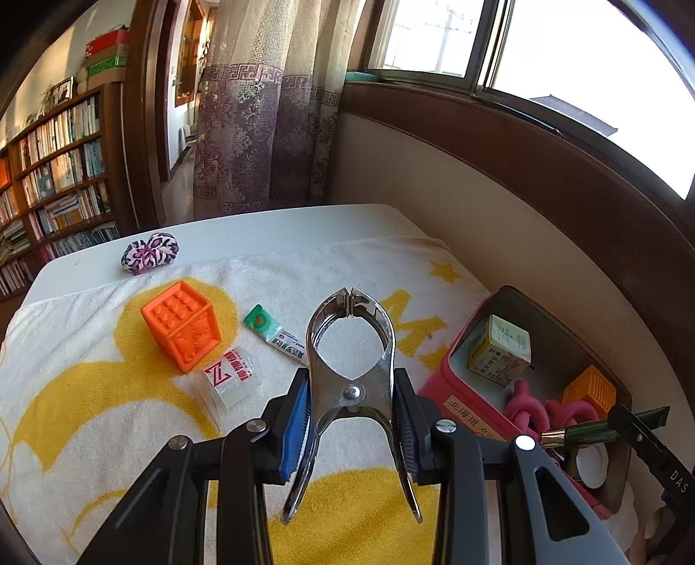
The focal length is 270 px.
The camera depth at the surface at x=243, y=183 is 645 millimeters.
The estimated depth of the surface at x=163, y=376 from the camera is 198 millimeters.
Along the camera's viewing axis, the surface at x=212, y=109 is 521 millimeters out.
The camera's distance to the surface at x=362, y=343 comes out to 267 millimeters.
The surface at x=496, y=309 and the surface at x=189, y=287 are 342 millimeters apart.
